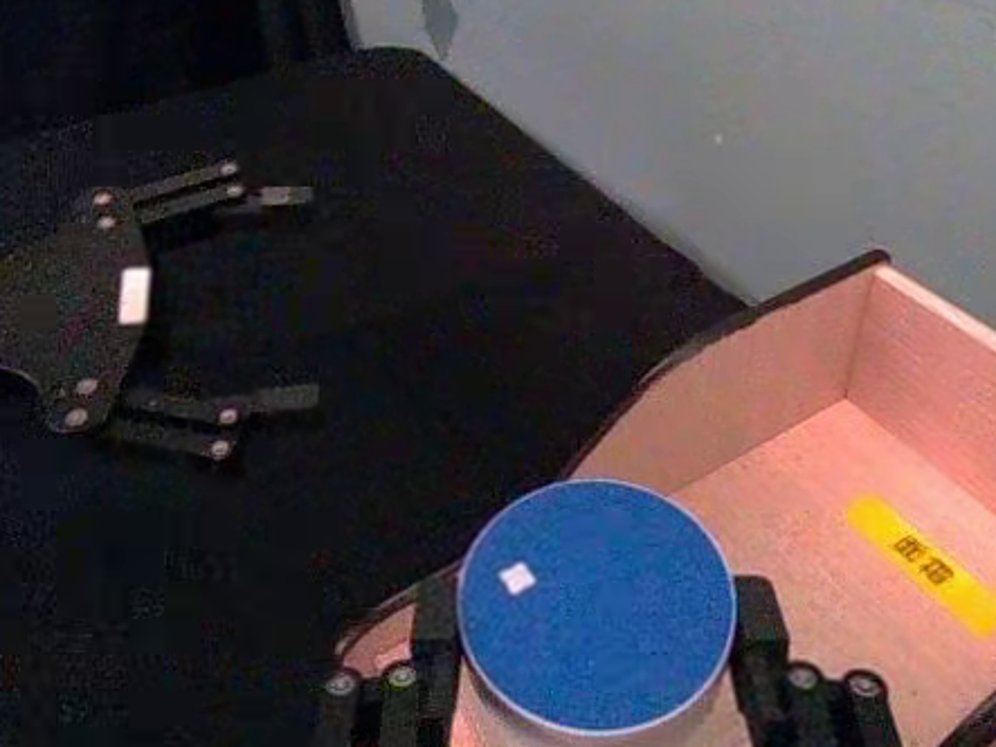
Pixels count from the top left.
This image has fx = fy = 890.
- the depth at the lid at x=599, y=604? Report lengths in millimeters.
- About 148 mm
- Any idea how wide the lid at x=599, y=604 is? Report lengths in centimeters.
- About 4.7 cm
